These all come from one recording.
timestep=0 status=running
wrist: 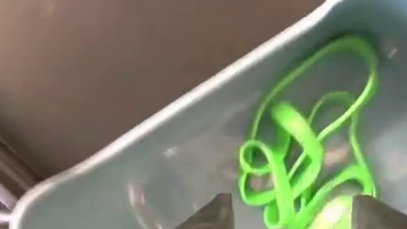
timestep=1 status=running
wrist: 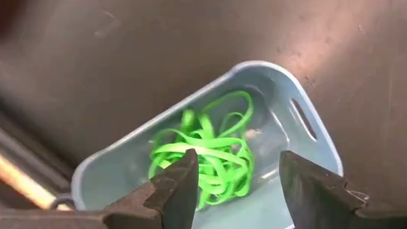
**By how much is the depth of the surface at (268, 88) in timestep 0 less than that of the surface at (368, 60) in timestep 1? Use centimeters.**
2.6

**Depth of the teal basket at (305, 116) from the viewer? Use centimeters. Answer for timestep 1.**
17.3

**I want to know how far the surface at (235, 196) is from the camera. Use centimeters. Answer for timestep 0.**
16.8

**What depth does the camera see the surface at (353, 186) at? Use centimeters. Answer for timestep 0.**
15.1

